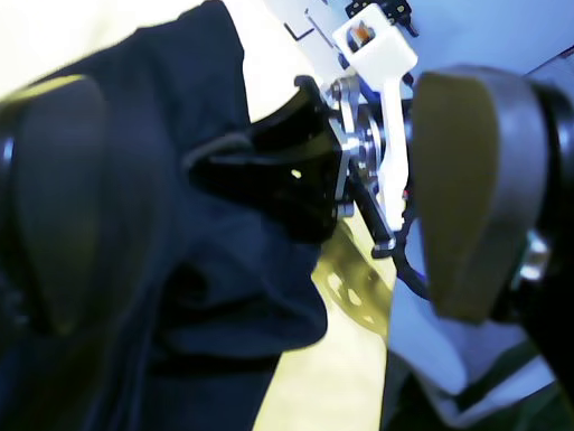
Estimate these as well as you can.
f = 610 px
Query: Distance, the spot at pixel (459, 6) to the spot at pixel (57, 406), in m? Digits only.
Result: 2.014
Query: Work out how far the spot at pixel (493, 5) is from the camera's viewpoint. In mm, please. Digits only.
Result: 1950
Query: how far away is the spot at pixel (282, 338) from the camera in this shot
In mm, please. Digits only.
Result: 318
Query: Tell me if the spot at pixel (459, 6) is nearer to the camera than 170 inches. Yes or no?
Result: Yes.
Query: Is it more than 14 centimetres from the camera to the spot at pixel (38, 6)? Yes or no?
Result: Yes.
